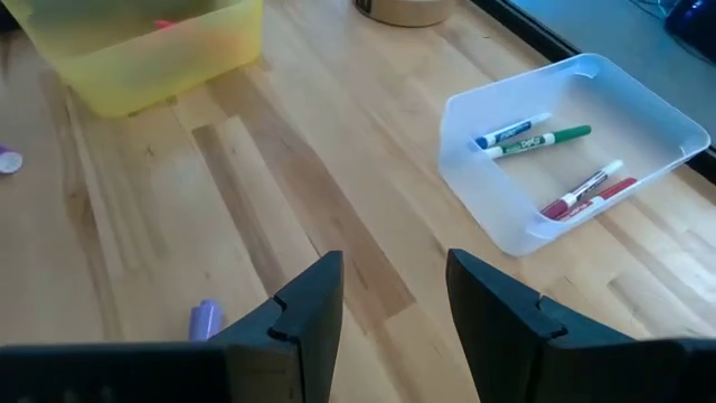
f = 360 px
> If the two objects were actually the same size, which would look smaller in the image, the purple marker seen at 205,319 or the green marker seen at 571,133?
The green marker
> Turning the photo upside down by spinning it 180 degrees, on which side would the green marker seen at 571,133 appear, left or right?
Left
> During a right-to-left gripper sweep in the camera's view, is the blue marker seen at 508,132 reached before or after the gripper's present spot?
Before
> Is a leftward move in the image the correct choice for getting from the blue marker seen at 508,132 to the purple marker seen at 205,319?
Yes
> If the goal is to get the green marker seen at 571,133 nearer the photo's vertical midline, should I tap its left or right side?
Right
> A rope from the camera is just long enough to reach the blue marker seen at 508,132. Would it reach the purple marker seen at 205,319 too?
Yes
